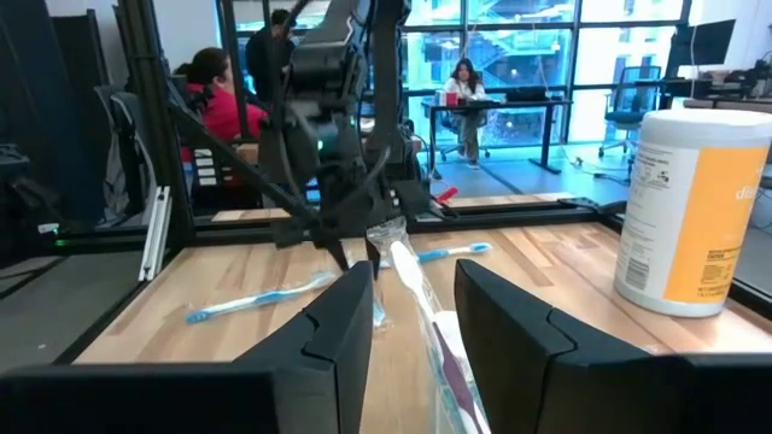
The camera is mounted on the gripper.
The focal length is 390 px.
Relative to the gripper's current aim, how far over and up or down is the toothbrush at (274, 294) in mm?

left by 148 millimetres, then down by 211 millimetres

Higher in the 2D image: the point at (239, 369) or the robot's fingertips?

the robot's fingertips

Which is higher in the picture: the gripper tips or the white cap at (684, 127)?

the white cap at (684, 127)

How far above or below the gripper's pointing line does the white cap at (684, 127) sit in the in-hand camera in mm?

up by 2 millimetres

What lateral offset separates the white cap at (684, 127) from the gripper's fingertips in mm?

right by 277 millimetres

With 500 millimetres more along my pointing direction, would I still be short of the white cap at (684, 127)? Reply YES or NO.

NO

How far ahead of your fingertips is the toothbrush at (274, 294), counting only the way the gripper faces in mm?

about 327 millimetres

